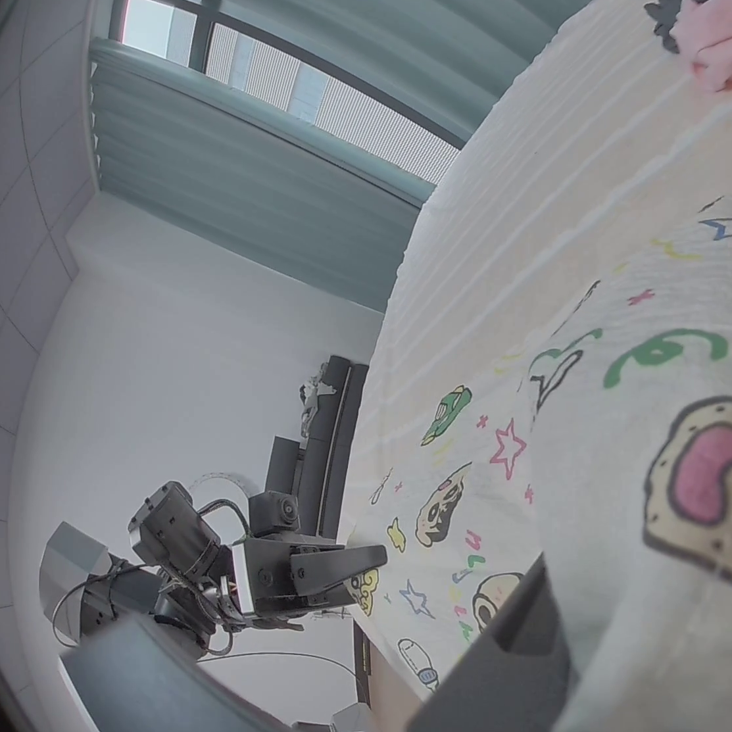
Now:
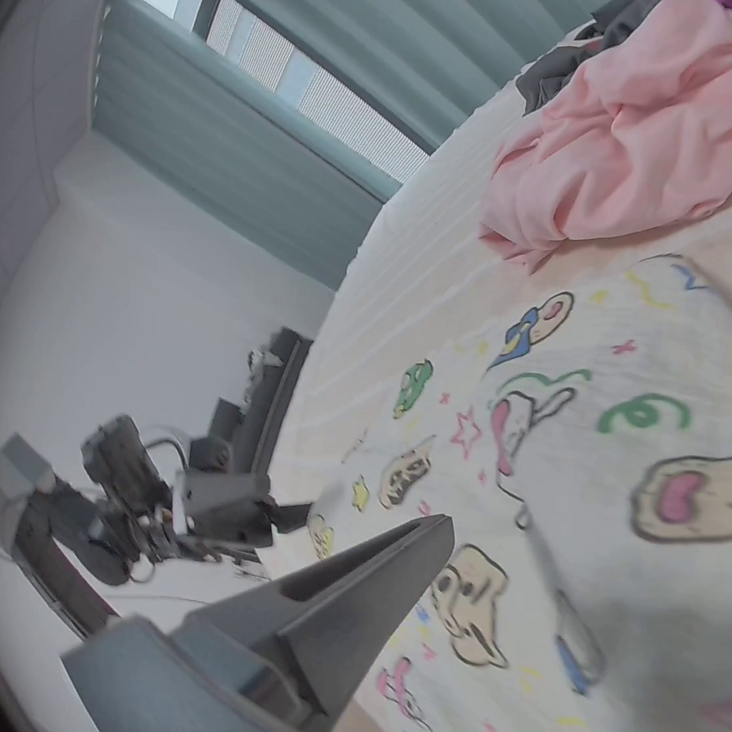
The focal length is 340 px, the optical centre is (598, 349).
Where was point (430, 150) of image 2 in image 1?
[459, 143]
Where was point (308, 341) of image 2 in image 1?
[360, 365]
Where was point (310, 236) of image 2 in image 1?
[343, 256]
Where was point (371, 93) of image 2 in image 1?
[388, 93]
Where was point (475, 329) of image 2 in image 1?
out of view
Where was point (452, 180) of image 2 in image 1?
[532, 118]
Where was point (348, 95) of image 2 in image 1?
[364, 99]
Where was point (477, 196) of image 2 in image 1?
[605, 95]
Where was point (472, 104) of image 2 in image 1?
[500, 85]
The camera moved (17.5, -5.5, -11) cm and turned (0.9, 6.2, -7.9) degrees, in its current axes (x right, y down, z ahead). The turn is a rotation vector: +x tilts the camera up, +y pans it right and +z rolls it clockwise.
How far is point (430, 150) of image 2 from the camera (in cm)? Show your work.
Same point in image 1: (459, 143)
Lens distortion: too large to triangulate
Estimated depth ≈ 149.9 cm
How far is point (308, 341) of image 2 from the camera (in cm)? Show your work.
Same point in image 1: (360, 365)
Lens distortion: too large to triangulate
Estimated depth ≈ 201.1 cm
